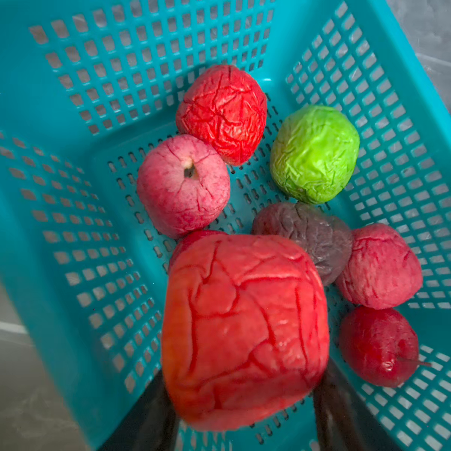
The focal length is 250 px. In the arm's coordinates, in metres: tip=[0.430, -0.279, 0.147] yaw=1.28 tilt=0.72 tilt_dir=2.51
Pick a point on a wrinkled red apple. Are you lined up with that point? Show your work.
Wrinkled red apple: at (245, 328)
Spot straight below the gripper: (251, 364)
Offset right in the picture ≈ -0.010 m
Offset up in the picture ≈ 0.017 m
Picture right, in the arm's axes = (cos(yaw), sin(yaw)) = (cos(1.28), sin(1.28)) = (0.287, 0.958)
Picture up, in the arm's axes = (-sin(yaw), cos(yaw)) = (-0.958, 0.287)
Move = offset right × picture right + offset up × picture up = -0.010 × (0.287, 0.958) + 0.017 × (-0.958, 0.287) = (-0.019, -0.005) m
Target = tip + move = (0.430, -0.279) + (-0.019, -0.005) = (0.411, -0.284) m
Length of the move = √((-0.019)² + (-0.005)²) = 0.01965 m
Lined up (within 0.02 m)? 0.01965 < 0.02, so yes
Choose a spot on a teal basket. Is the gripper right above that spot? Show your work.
Teal basket: at (14, 235)
Spot straight below the gripper: (251, 364)
Offset right in the picture ≈ -0.090 m
Offset up in the picture ≈ 0.046 m
Picture right, in the arm's axes = (cos(yaw), sin(yaw)) = (cos(1.28), sin(1.28)) = (0.287, 0.958)
Picture up, in the arm's axes = (-sin(yaw), cos(yaw)) = (-0.958, 0.287)
Move = offset right × picture right + offset up × picture up = -0.090 × (0.287, 0.958) + 0.046 × (-0.958, 0.287) = (-0.070, -0.073) m
Target = tip + move = (0.430, -0.279) + (-0.070, -0.073) = (0.360, -0.352) m
Length of the move = √((-0.070)² + (-0.073)²) = 0.101 m
Lined up (within 0.02 m)? 0.101 ≥ 0.02, so no
